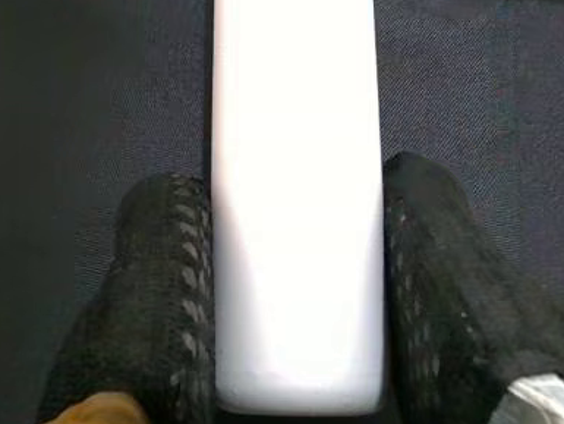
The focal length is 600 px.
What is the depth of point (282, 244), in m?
0.09
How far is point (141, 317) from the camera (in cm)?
6.3
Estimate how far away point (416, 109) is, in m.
0.12
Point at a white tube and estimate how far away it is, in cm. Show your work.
Location: (295, 91)
Edge pixels: (213, 124), (378, 121)
Size in the image = √((378 − 213)² + (124 − 121)²) = 165 px
Actual size ≈ 2.6 cm
Distance from the camera = focal length × actual size / size in the image = 600 × 2.6 / 165 = 9.5 cm
